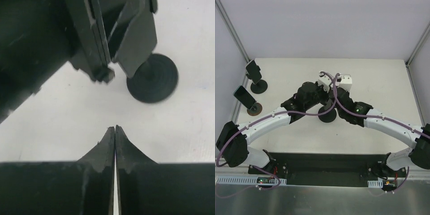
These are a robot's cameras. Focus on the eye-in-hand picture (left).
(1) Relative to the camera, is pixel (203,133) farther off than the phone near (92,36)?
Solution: Yes.
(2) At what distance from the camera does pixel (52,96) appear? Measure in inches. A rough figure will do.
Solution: 18 inches.
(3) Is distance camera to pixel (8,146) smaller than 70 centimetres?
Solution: Yes.
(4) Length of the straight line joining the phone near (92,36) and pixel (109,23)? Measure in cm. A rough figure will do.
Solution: 4 centimetres.
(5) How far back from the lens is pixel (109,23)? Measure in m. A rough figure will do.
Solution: 0.14 metres.
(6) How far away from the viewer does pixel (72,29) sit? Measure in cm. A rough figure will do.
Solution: 10 centimetres.
